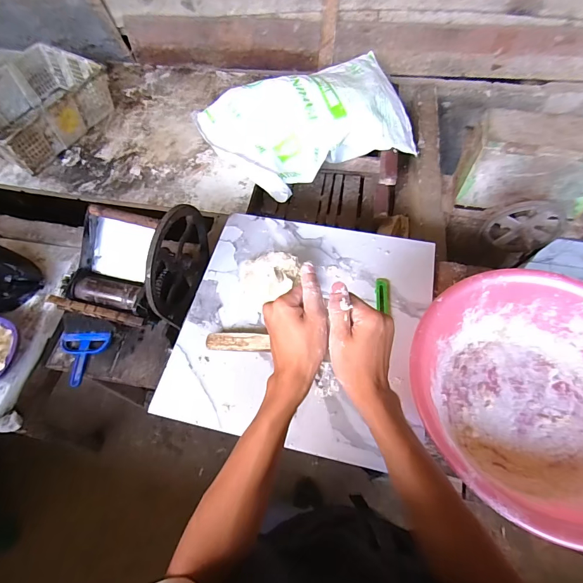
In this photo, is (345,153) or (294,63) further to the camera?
(294,63)

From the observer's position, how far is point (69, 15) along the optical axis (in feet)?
5.043

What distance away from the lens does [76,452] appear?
56.59 inches

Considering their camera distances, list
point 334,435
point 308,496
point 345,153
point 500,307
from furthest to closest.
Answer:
point 308,496
point 345,153
point 500,307
point 334,435

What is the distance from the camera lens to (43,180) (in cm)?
130.7

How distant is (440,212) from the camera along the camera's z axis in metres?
1.145

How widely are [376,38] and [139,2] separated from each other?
974mm

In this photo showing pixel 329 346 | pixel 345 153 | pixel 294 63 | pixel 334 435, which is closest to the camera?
pixel 329 346

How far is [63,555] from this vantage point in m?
1.326

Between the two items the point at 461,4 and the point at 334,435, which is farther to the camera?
the point at 461,4

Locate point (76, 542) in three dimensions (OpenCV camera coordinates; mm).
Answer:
(-790, 923, 1340)

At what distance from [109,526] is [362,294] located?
52.40 inches

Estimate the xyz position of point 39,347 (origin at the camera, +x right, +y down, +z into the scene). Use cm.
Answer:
(-72.2, 16.1, 104.3)

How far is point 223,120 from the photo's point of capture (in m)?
1.217

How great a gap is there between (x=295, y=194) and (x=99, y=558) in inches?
60.70

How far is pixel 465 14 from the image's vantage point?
1.397 metres

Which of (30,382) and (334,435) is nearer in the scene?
(334,435)

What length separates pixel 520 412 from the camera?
65.1 centimetres

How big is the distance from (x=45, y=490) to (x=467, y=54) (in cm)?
241.6

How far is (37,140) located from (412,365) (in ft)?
4.729

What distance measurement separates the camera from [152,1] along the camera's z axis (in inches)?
57.37

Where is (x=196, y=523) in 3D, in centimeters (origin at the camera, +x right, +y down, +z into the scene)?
(-9.3, 22.8, 35.8)

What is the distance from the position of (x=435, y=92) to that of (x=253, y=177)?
0.921 m
